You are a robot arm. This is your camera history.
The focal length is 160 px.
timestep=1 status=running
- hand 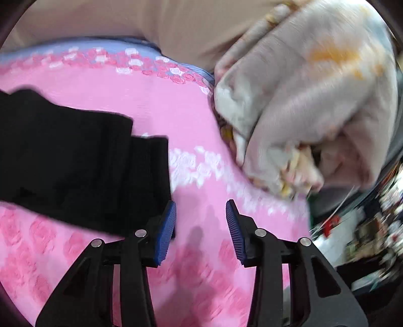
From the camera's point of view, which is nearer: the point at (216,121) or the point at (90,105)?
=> the point at (90,105)
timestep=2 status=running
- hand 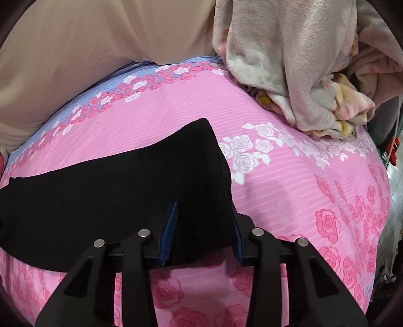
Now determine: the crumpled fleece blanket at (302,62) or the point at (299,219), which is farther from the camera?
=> the crumpled fleece blanket at (302,62)
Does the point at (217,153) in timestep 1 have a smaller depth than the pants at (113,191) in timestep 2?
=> nope
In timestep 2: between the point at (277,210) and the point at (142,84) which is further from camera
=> the point at (142,84)
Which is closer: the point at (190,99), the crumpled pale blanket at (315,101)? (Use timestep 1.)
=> the crumpled pale blanket at (315,101)
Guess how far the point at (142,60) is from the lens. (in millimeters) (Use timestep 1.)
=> 292 mm
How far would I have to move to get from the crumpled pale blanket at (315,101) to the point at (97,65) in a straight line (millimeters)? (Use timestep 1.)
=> 413 mm
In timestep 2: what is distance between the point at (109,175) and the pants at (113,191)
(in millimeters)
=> 23 mm
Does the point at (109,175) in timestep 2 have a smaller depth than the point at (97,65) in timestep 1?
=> yep
